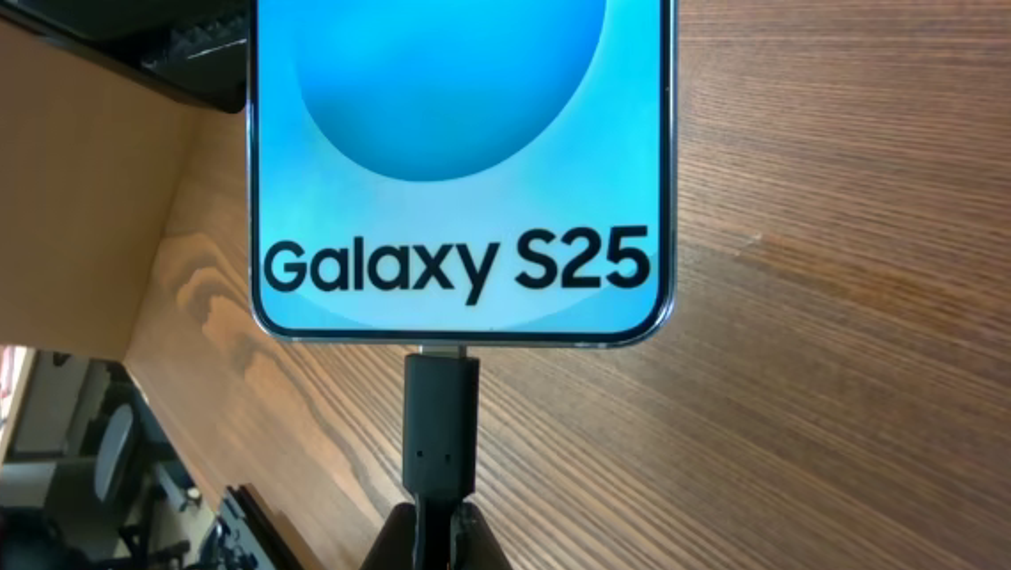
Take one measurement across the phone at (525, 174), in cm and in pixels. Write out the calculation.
Physical span ~ 6.8 cm
Endpoints: (250, 174), (674, 174)
Span in the image = 674 - 250 = 424 px
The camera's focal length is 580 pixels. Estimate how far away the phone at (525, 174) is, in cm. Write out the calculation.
Distance from the camera = focal length * physical span / span in the image = 580 * 6.8 / 424 = 9.3 cm
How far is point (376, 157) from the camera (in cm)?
9.3
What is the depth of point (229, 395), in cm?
60.9
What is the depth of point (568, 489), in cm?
32.8
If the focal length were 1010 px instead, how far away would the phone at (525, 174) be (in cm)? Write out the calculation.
Distance from the camera = focal length * physical span / span in the image = 1010 * 6.8 / 424 = 16.2 cm
